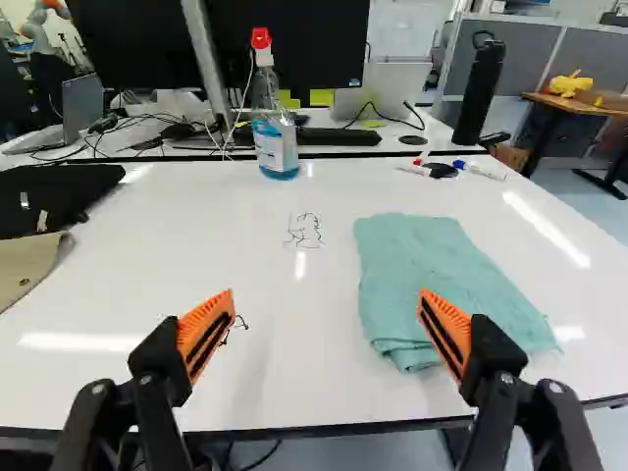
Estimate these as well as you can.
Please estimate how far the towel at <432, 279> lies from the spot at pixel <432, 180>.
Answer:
About 34.7 cm, straight-line.
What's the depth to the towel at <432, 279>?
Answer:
Looks like 28.3 cm.
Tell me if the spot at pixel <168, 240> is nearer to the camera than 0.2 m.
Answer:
No
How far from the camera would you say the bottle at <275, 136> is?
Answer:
Close to 48.6 cm.
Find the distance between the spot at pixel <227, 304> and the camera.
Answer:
About 17.3 cm from the camera.
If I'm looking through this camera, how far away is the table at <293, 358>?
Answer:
Around 23.2 cm.
